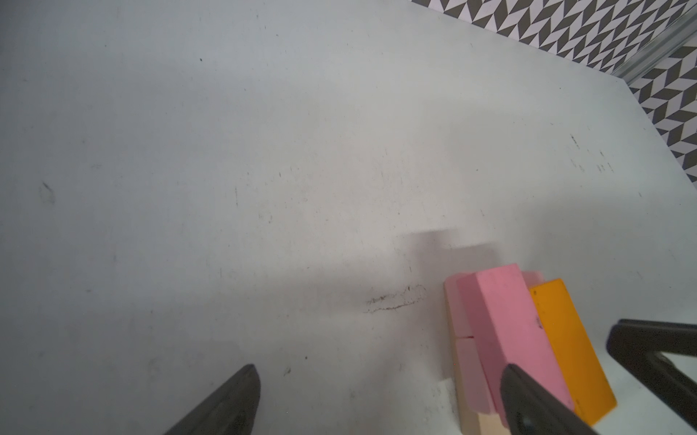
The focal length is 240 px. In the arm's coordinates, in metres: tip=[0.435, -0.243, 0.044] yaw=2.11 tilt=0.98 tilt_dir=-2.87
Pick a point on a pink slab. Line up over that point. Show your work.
Pink slab: pixel (509, 334)
Spot straight below the gripper: (354, 375)
Error right in the image ≈ 0.058 m
Error up in the image ≈ 0.014 m
Image right, in the arm's axes = (cos(yaw), sin(yaw)) = (cos(2.11), sin(2.11)) = (-0.513, 0.858)
Image up, in the arm's axes = (-sin(yaw), cos(yaw)) = (-0.858, -0.513)
Move = error right * image right + error up * image up = 0.058 * (-0.513, 0.858) + 0.014 * (-0.858, -0.513) = (-0.042, 0.043) m
Target = tip + move = (0.435, -0.243) + (-0.042, 0.043) = (0.393, -0.200) m
Distance to move = sqrt((-0.042)^2 + 0.043^2) = 0.060 m
Lined up before moving (within 0.02 m)? 0.060 >= 0.02, so no
